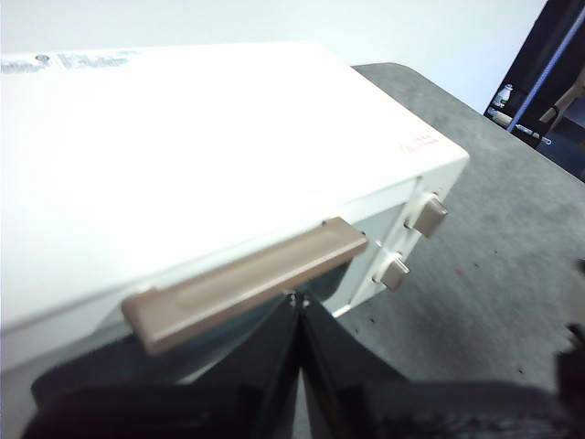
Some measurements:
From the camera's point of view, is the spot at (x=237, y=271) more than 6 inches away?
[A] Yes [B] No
A

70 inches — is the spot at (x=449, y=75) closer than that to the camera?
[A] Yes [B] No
A

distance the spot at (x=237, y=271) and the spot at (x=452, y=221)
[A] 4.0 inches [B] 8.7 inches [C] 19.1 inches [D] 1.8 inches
C

